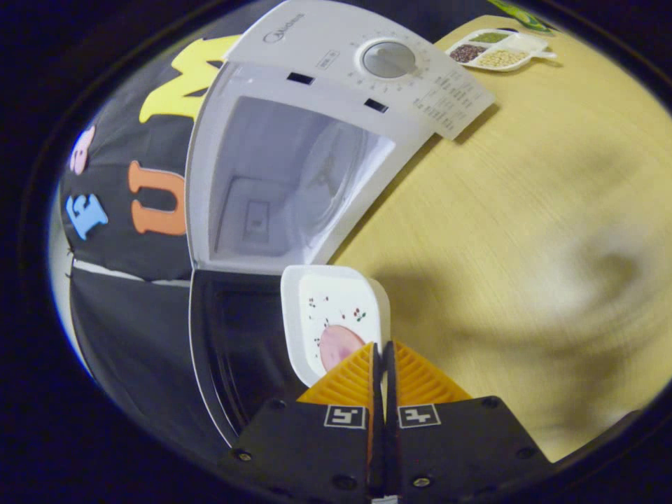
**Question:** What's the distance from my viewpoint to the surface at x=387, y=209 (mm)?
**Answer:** 233

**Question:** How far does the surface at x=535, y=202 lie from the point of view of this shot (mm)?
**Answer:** 95

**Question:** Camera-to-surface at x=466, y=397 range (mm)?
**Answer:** 64

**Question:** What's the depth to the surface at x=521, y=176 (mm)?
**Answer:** 103

